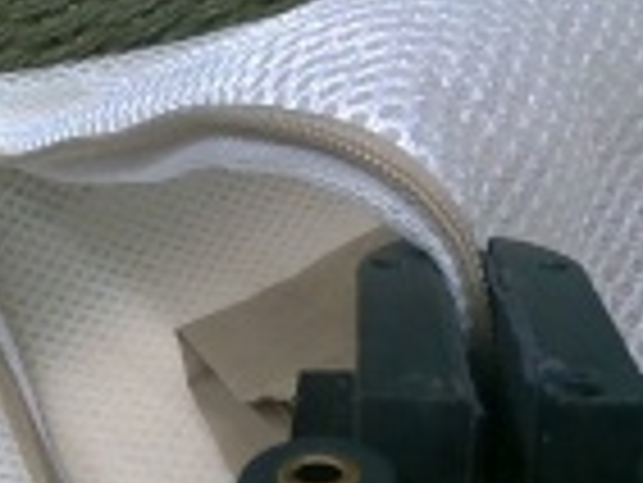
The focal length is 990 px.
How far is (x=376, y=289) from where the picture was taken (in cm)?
10.2

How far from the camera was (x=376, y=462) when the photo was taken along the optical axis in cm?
7.4

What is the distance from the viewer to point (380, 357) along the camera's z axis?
0.086 m

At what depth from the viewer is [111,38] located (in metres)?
0.304

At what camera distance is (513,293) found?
9.6 centimetres

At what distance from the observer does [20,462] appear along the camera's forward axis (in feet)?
0.764
